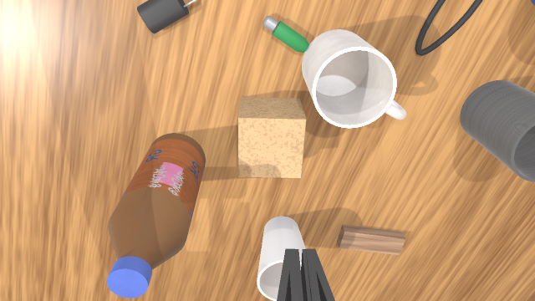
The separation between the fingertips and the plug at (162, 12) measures 30.7 cm.
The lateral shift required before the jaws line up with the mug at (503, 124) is 21.7 cm to the right.
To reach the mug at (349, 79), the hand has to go right.
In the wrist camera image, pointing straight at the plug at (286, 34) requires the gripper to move up.
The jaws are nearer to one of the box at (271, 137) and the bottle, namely the bottle.
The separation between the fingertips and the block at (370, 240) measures 40.2 cm.
